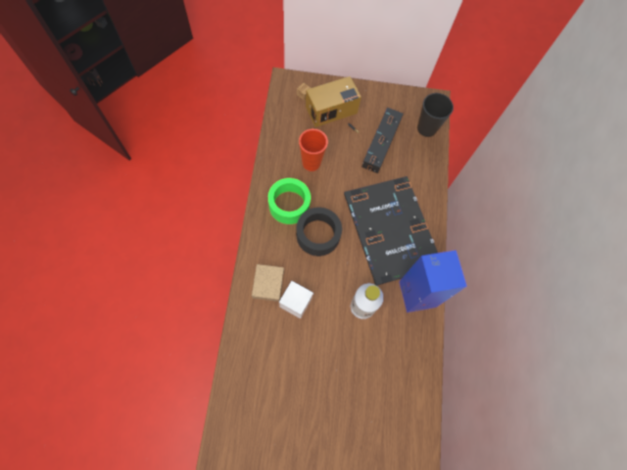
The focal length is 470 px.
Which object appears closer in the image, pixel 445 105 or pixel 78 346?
pixel 445 105

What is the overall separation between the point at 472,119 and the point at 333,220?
4.416 feet

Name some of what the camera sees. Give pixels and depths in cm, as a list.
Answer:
- book (390, 227): 114.4 cm
- cube (296, 300): 102.8 cm
- box (267, 283): 106.9 cm
- cup (313, 145): 117.5 cm

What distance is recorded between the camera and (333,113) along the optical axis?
1217 mm

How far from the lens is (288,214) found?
43.48 inches

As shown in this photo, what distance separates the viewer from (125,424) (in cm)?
164.3

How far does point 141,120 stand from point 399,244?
1445 mm

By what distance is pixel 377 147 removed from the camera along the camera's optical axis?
1.193 meters

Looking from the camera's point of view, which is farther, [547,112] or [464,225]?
[464,225]

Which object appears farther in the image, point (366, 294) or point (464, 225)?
point (464, 225)

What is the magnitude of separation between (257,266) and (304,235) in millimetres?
130

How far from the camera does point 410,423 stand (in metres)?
1.003

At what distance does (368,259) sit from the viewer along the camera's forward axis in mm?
1113

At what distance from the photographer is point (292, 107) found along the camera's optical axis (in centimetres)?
126.5

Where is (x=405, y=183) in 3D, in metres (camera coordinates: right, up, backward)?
(0.232, 0.130, -1.188)

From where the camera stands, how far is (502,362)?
1170mm

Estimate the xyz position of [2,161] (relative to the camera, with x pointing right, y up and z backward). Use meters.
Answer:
(-1.307, 0.311, -1.970)

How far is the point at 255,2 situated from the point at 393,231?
172.6 cm
